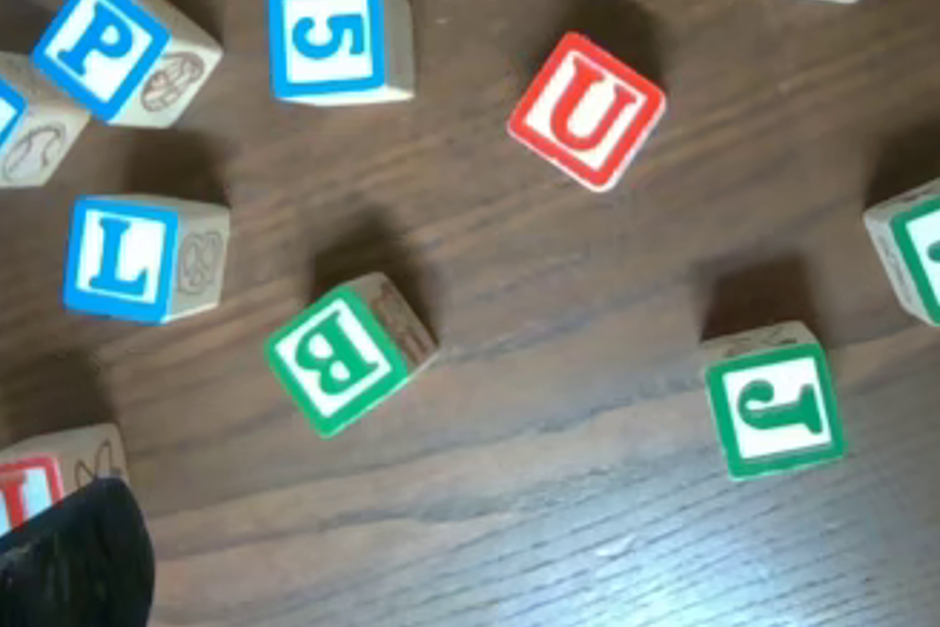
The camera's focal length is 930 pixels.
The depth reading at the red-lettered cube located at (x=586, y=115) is 234mm.
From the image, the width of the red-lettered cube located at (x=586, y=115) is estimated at 31mm.
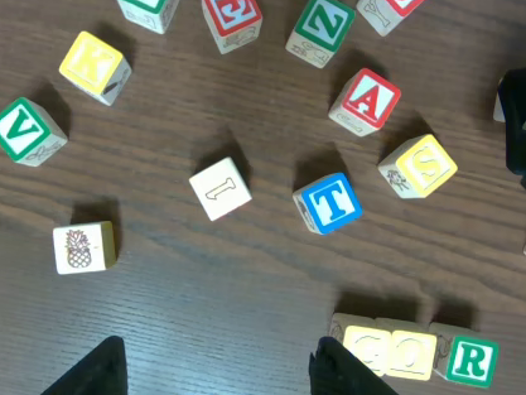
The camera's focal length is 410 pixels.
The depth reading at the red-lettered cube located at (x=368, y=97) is 255mm.
